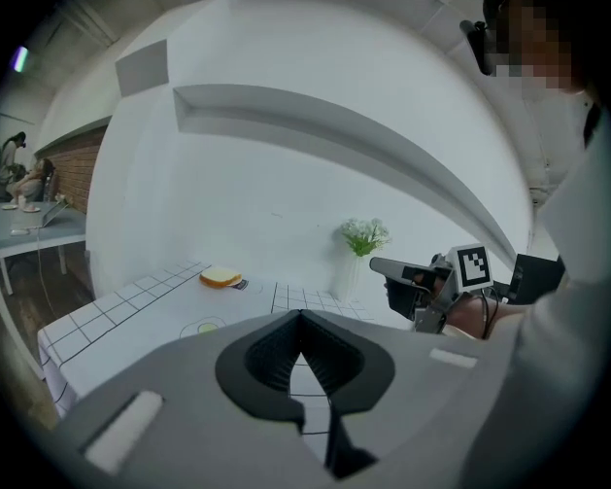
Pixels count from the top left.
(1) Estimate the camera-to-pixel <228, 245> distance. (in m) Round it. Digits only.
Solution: 0.59
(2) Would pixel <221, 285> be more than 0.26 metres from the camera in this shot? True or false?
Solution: True
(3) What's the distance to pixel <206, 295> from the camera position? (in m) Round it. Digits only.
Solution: 0.39
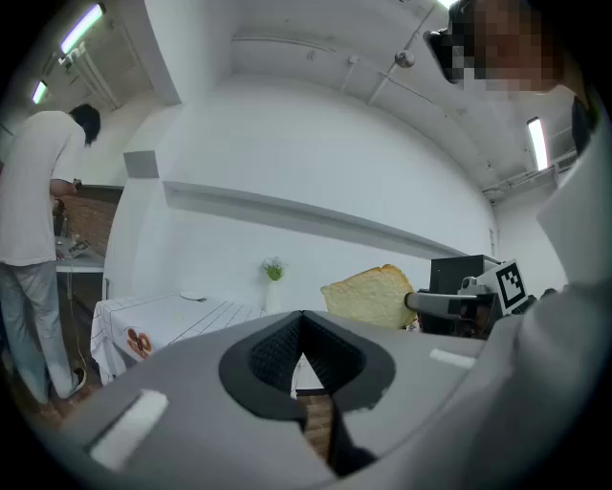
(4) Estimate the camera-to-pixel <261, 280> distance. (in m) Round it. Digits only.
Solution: 0.95
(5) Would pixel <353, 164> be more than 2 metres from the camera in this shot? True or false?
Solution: False
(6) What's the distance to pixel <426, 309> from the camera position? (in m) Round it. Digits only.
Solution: 0.15
